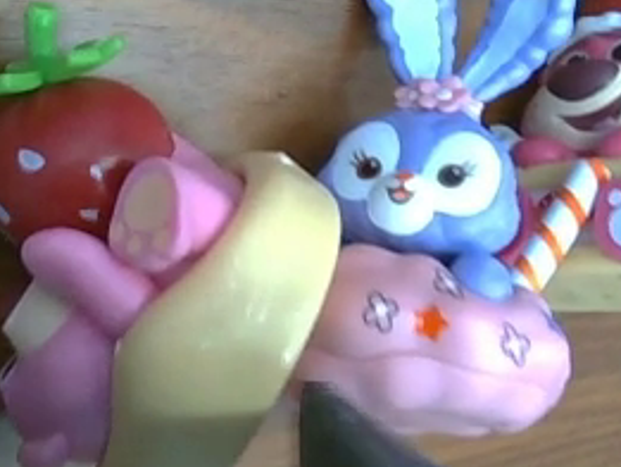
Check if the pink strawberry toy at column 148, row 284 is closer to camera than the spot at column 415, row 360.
yes
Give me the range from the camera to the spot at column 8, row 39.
roughly 148 mm
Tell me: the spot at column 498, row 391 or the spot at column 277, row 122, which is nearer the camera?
the spot at column 498, row 391
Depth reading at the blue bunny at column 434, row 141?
roughly 167 mm
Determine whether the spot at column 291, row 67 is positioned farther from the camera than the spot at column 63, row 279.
yes
